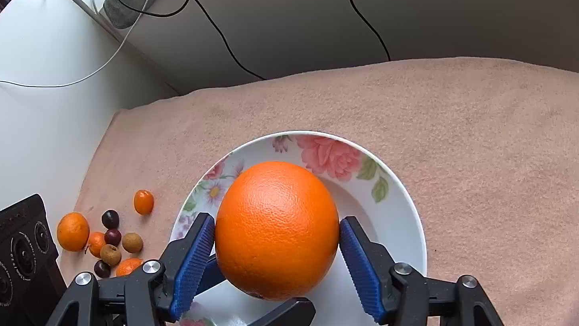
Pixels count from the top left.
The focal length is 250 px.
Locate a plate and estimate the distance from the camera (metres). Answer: (x=404, y=208), 0.113 m
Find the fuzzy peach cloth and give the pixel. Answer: (x=472, y=128)
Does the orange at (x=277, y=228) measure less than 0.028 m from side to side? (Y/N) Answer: N.
